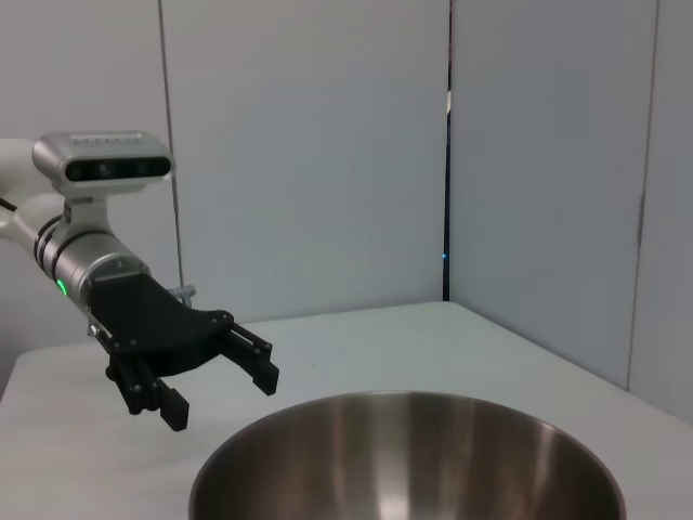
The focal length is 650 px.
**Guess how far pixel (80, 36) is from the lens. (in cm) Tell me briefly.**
The camera is separated from pixel (80, 36) by 78 cm.

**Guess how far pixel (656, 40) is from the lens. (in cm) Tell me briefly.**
The camera is separated from pixel (656, 40) by 60 cm.

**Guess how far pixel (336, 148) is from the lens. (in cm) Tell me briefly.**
The camera is separated from pixel (336, 148) by 93 cm.

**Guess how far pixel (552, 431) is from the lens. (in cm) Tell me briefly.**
The camera is separated from pixel (552, 431) by 40 cm.

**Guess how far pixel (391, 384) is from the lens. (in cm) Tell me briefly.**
The camera is separated from pixel (391, 384) by 71 cm.

